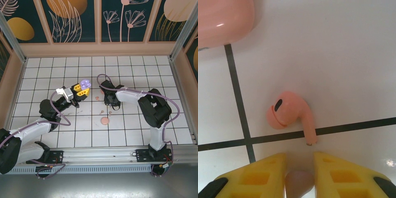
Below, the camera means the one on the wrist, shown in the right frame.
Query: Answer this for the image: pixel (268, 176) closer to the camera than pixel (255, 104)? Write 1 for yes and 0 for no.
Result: 1
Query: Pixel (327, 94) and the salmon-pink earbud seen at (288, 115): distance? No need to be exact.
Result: It's about 25 mm.
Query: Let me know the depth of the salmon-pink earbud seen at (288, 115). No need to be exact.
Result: Approximately 79 mm.
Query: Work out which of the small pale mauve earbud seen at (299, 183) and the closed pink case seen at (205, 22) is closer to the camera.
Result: The nearer one is the closed pink case.
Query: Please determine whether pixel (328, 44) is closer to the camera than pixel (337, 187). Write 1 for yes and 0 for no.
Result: 0
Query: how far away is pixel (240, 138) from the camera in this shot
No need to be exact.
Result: About 94 mm from the camera.
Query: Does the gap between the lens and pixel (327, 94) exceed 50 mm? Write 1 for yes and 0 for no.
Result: 1
